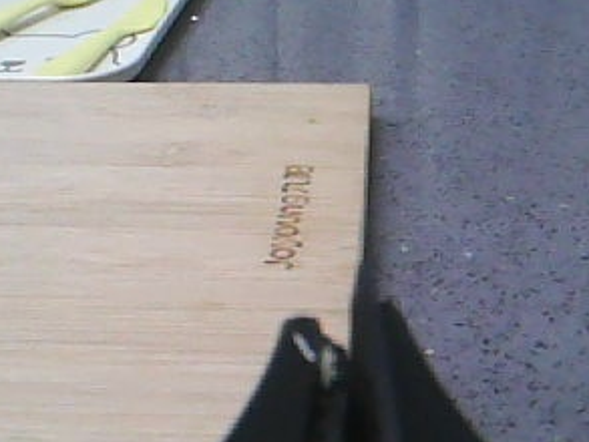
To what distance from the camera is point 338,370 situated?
0.325 feet

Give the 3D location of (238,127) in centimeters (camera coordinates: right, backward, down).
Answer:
(-2.2, -38.6, -3.6)

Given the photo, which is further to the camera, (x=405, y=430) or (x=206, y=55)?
(x=206, y=55)

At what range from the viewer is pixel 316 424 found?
0.09 metres

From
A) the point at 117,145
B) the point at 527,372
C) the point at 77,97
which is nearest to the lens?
the point at 527,372

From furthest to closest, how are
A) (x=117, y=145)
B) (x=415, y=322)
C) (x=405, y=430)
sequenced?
(x=117, y=145), (x=415, y=322), (x=405, y=430)

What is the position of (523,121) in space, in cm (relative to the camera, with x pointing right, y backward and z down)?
(10.1, -43.3, -4.4)

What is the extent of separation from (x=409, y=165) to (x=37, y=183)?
142 millimetres

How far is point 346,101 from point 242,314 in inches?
6.19

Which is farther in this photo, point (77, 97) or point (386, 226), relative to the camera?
point (77, 97)

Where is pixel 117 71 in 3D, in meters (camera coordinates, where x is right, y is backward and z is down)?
(-0.082, -0.456, -0.069)

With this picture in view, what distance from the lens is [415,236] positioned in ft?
1.12

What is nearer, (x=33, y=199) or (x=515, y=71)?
(x=33, y=199)

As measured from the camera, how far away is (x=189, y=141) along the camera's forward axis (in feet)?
1.23

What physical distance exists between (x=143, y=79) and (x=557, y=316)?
0.869 ft

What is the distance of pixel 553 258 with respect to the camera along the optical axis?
0.33m

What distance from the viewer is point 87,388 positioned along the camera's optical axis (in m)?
0.25

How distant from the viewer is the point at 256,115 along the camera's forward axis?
0.40m

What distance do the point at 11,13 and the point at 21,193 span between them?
9.42 inches

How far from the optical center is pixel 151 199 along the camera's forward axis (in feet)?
1.09

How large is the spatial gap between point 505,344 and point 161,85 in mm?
207

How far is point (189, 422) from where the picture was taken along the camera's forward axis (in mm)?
235

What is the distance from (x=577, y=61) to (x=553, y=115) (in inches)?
3.16
